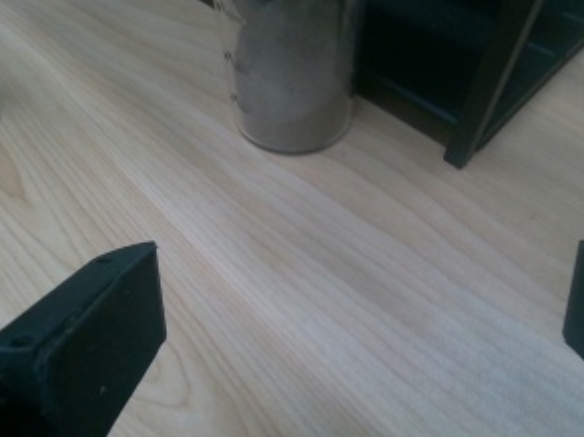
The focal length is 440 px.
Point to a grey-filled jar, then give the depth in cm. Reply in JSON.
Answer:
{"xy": [296, 71], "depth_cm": 16.3}

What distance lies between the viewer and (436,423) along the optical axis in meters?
0.130

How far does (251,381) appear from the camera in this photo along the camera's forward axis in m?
0.138

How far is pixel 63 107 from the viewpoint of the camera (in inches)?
8.40

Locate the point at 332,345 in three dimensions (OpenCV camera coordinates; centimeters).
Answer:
(1.4, 4.3, 14.5)

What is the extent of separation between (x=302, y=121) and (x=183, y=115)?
0.063 metres

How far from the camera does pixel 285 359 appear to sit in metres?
0.142

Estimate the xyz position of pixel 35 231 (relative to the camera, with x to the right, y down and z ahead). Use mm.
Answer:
(-97, 5, 172)

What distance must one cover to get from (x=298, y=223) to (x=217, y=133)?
62 millimetres

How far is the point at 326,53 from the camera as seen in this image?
16.0 centimetres

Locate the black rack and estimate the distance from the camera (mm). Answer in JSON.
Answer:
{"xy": [498, 55], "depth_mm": 149}

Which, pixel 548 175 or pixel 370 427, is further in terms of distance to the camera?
pixel 548 175

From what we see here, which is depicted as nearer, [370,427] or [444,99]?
[370,427]

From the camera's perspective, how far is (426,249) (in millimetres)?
165

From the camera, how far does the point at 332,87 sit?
17.2 cm

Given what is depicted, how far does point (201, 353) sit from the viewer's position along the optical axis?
14.4 centimetres

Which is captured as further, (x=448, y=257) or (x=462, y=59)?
(x=462, y=59)

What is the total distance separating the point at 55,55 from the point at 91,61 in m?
0.020

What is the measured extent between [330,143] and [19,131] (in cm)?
14.0
